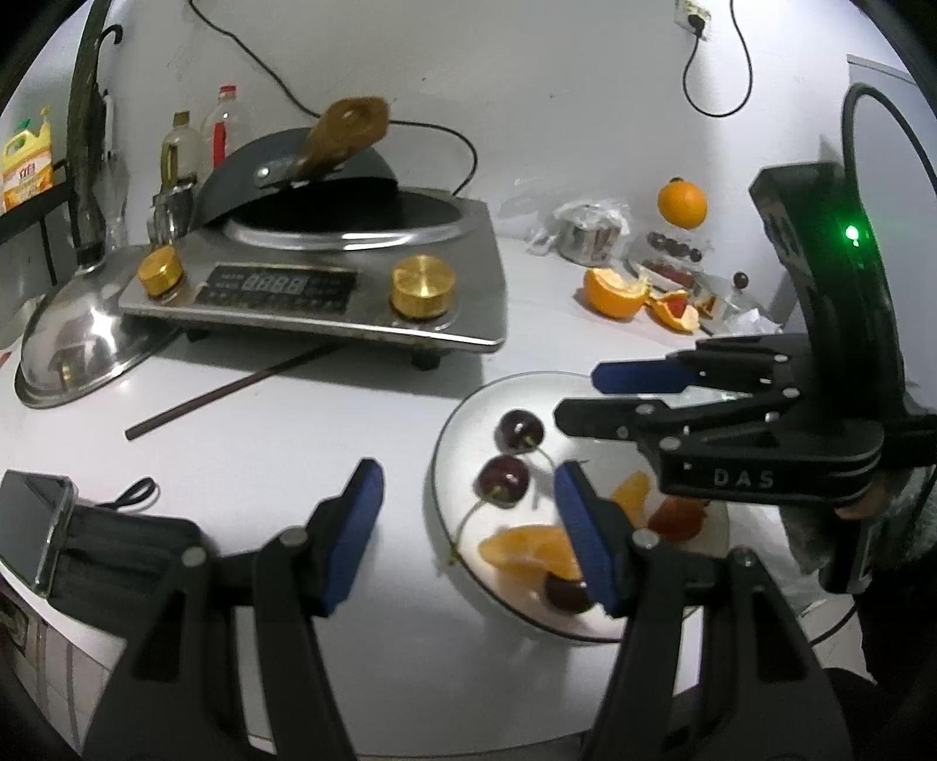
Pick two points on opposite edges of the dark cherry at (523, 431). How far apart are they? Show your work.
Real size ≈ 3.0 cm
Edge pixels: (496, 431), (544, 431)
Size in the image = 544 − 496 = 48 px
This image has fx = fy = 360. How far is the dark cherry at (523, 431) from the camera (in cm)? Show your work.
Depth = focal length × real size ÷ size in the image = 360 × 3.0 ÷ 48 = 22.5 cm
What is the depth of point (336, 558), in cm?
7.5
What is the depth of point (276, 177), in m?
0.28
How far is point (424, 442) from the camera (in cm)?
23.0
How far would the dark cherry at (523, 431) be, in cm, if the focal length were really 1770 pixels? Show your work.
Depth = focal length × real size ÷ size in the image = 1770 × 3.0 ÷ 48 = 110.6 cm
